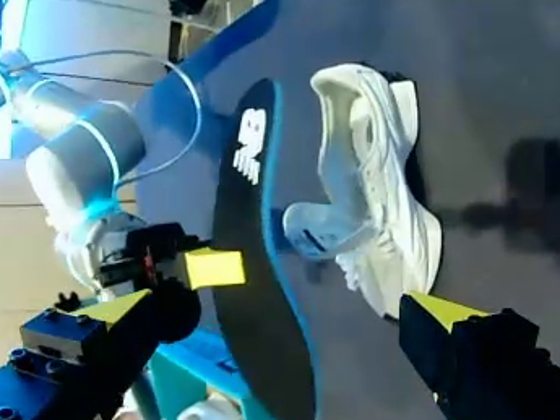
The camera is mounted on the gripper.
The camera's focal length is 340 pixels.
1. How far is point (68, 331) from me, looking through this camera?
6.8 cm
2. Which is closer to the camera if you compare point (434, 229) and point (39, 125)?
point (434, 229)
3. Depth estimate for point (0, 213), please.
157.5 cm
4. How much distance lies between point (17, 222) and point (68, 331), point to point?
223.2 cm
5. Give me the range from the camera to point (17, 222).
166.0 cm
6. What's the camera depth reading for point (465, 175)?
33.7 cm
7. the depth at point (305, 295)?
52.4 cm
